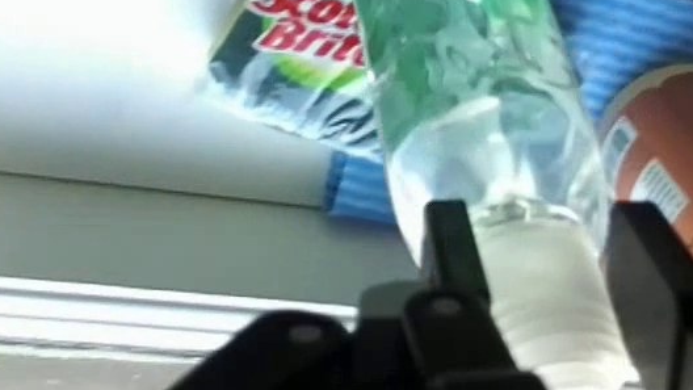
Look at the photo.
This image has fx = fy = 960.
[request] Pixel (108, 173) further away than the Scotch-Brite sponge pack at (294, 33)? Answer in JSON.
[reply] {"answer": true}
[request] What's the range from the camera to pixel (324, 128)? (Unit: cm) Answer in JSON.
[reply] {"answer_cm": 33.5}
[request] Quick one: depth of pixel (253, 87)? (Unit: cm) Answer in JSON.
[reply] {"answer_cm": 32.0}
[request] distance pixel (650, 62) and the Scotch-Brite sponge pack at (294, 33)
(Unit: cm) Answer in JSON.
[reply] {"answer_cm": 14.5}
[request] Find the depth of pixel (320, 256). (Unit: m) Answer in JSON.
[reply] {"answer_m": 0.376}
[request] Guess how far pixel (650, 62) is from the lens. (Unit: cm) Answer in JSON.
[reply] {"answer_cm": 36.7}
